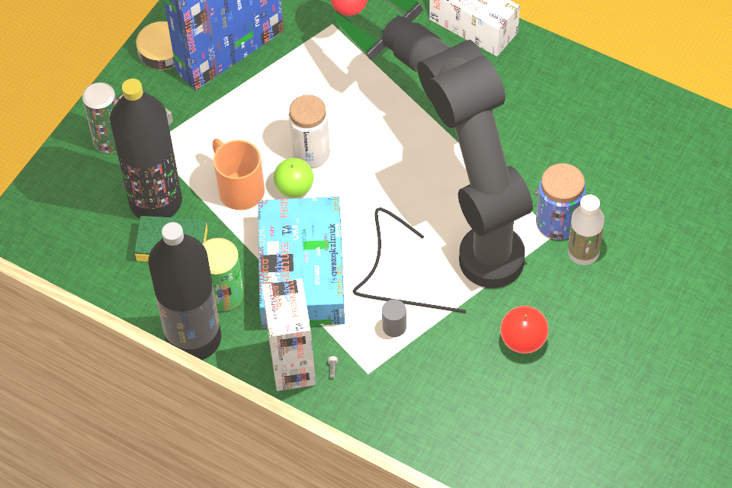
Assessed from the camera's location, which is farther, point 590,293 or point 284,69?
point 284,69

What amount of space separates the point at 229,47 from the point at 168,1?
0.177 metres

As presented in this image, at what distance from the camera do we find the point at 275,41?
334.5 cm

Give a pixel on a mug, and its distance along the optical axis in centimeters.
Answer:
[238,174], 319.3 centimeters

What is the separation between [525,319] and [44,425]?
846 mm

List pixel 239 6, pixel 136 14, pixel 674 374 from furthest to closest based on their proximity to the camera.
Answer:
pixel 136 14, pixel 239 6, pixel 674 374

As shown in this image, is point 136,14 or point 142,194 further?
point 136,14

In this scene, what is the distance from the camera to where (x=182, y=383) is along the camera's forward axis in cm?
273.7

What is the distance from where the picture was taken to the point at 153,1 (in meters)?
4.306

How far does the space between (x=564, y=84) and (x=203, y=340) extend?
2.592ft

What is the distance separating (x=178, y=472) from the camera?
9.975 ft

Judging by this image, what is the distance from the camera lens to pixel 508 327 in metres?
2.963

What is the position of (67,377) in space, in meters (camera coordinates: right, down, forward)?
(-0.461, 0.206, 2.969)

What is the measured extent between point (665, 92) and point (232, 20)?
74.3 cm

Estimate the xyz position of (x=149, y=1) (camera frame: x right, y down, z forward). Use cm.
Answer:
(-48.6, -54.2, 430.5)

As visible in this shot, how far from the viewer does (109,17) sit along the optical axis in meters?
4.284

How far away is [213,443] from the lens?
9.372 ft

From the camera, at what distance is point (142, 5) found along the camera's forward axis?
14.106 feet
